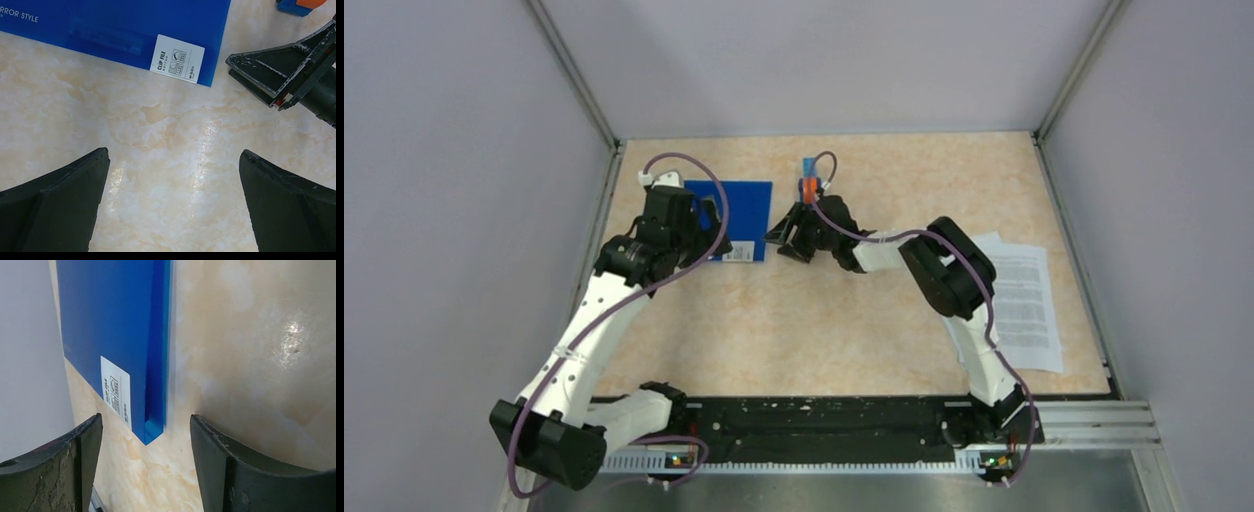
[request] How far are the tips of the gripper jaws from the flat bright-blue plastic folder at 108,323? Round it. Write numbers in words.
[reply] Four inches.
